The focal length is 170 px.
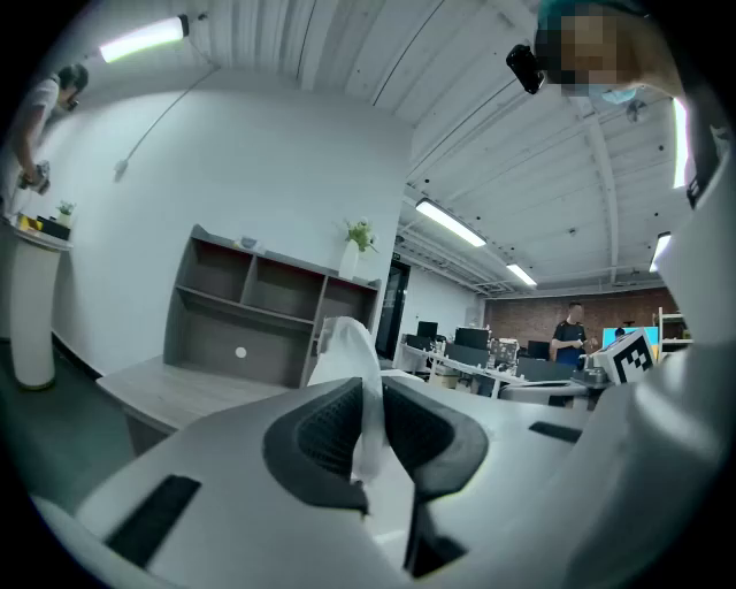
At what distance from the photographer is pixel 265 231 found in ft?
2.459

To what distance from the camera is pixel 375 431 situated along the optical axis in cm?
9.6

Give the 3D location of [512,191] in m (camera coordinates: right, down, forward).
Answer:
(1.591, -1.138, 1.415)

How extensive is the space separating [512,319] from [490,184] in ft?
11.387

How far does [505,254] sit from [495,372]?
2.140 m

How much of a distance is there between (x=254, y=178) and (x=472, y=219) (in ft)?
8.257

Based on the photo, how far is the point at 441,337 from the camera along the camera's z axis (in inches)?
105.67

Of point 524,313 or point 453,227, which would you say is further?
point 524,313

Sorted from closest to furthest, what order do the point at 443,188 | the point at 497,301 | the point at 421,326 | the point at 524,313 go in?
the point at 443,188 → the point at 421,326 → the point at 524,313 → the point at 497,301

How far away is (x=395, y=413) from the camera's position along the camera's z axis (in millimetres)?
89

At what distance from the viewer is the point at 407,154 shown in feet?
3.674

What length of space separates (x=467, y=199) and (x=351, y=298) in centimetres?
198.3

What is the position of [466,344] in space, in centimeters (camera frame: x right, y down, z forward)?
(138.3, 70.1, 219.9)

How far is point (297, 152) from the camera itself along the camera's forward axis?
2.667 feet

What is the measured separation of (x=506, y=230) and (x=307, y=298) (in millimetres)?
2790

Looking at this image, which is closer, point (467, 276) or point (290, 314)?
point (290, 314)

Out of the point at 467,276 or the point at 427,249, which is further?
the point at 467,276

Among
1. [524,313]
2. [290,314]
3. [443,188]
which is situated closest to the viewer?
[290,314]

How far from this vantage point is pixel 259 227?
2.423ft

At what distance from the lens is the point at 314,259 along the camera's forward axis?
837 mm

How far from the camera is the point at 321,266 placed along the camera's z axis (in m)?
0.848

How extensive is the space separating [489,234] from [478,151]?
4.779 feet

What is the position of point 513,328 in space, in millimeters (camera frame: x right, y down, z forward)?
(3495, 812, 3415)
